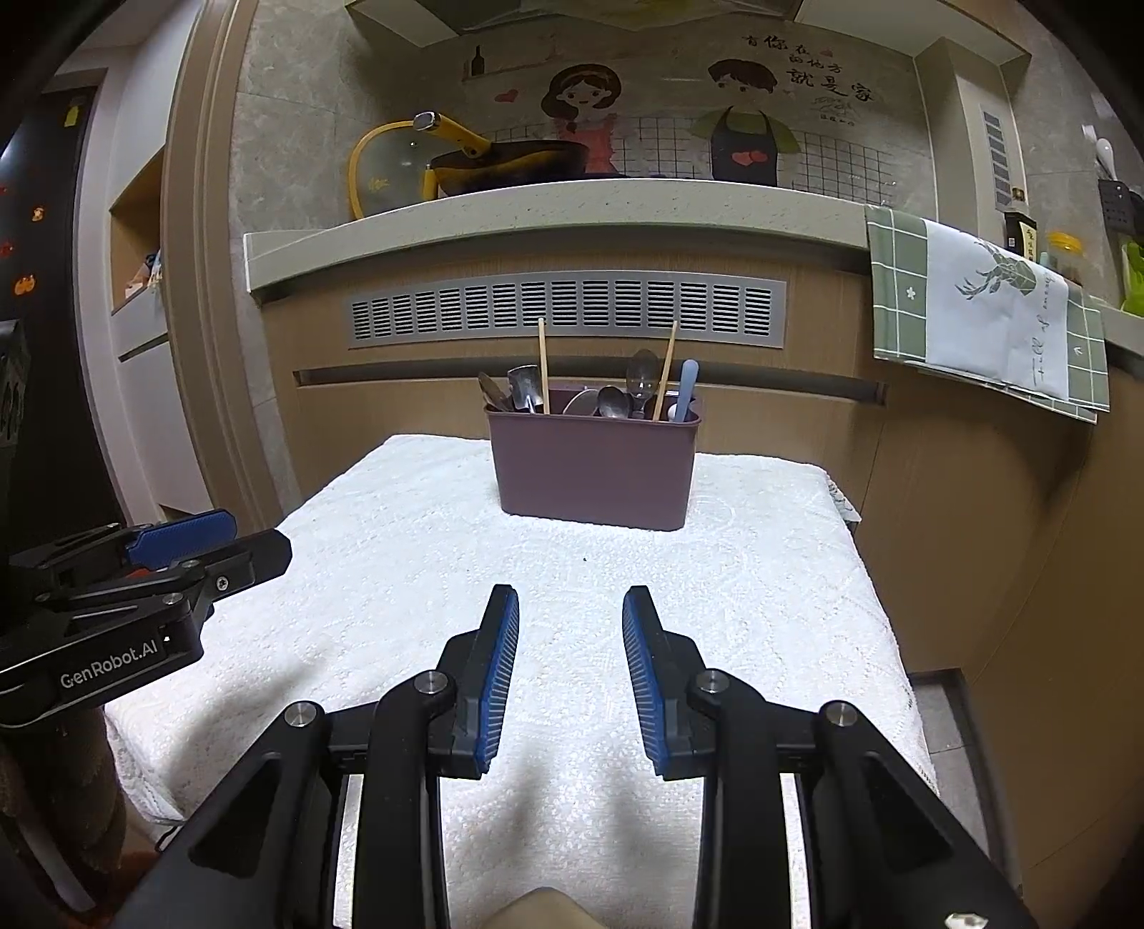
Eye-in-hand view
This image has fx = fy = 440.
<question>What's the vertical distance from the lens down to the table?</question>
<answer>About 224 millimetres.</answer>
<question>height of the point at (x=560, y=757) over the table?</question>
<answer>About 0 millimetres.</answer>
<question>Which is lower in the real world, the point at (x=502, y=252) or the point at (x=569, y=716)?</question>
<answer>The point at (x=569, y=716).</answer>
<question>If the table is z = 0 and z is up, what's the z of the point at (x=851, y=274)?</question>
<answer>About 240 millimetres.</answer>
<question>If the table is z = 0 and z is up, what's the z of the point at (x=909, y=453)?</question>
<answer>About 26 millimetres.</answer>
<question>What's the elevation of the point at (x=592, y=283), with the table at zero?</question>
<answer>About 202 millimetres.</answer>
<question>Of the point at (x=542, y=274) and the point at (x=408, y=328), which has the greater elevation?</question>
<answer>The point at (x=542, y=274).</answer>
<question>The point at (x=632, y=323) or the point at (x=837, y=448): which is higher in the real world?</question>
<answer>The point at (x=632, y=323).</answer>
